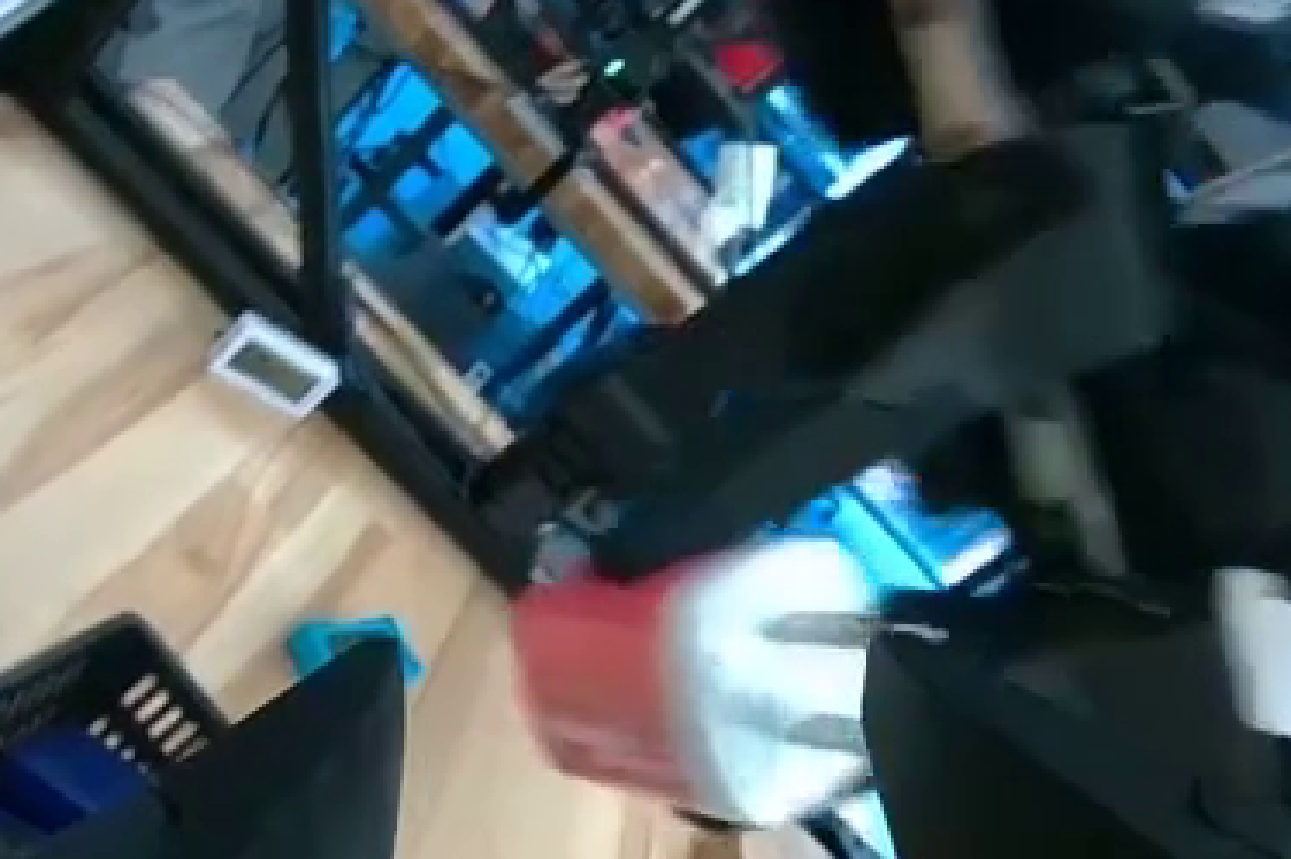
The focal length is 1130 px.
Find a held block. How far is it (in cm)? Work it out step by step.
Pixel: (688, 688)
Edges: (695, 557), (695, 815)
Size in pixels = 815 - 557 = 258 px
Physical size ~ 3.0 cm
Distance = focal length * physical size / size in pixels = 1130 * 3.0 / 258 = 13.1 cm
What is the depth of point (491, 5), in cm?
179.0
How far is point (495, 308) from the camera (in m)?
2.688
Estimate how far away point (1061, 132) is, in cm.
14.0
